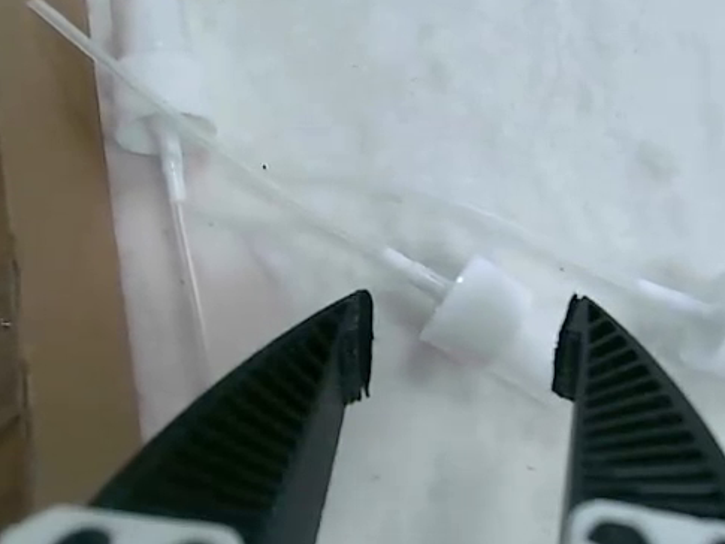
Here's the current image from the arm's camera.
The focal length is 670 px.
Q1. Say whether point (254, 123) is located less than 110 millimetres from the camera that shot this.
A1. no

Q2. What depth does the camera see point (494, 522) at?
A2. 160 millimetres

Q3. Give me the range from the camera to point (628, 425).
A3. 96 millimetres

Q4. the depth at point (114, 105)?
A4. 171 millimetres

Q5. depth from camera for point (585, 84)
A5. 173 millimetres

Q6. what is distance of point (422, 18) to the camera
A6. 182 millimetres

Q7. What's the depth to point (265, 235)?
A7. 177 millimetres

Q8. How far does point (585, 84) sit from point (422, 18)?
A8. 48 millimetres

